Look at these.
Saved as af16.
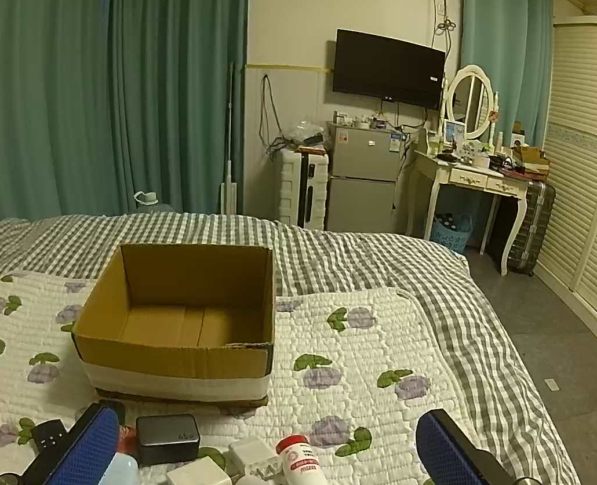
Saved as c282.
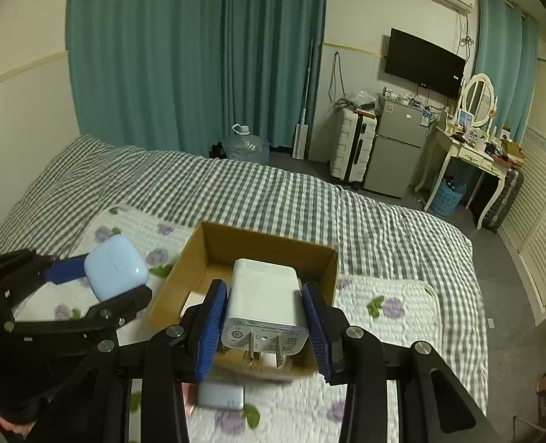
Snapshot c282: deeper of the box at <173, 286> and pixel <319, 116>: pixel <319, 116>
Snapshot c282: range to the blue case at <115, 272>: 13.7 cm
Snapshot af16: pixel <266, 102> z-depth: 224.3 cm
